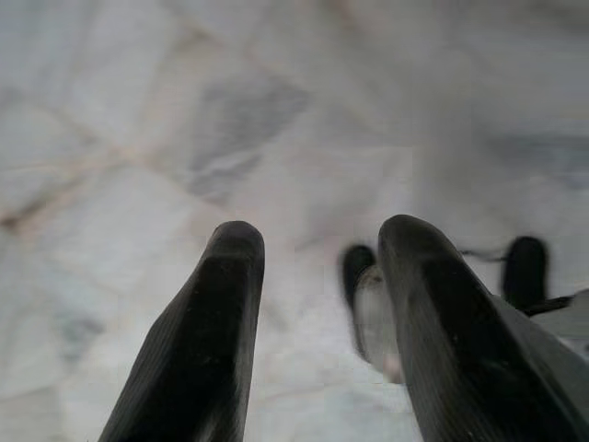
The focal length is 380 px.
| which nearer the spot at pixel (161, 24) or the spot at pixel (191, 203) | The spot at pixel (191, 203) |
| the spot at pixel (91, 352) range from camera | 69 centimeters |
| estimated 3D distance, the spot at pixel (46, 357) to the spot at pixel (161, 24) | 70 centimeters |
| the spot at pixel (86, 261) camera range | 70 centimeters |
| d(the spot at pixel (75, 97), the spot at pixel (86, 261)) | 34 centimeters |
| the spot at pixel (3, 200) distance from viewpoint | 76 centimeters |
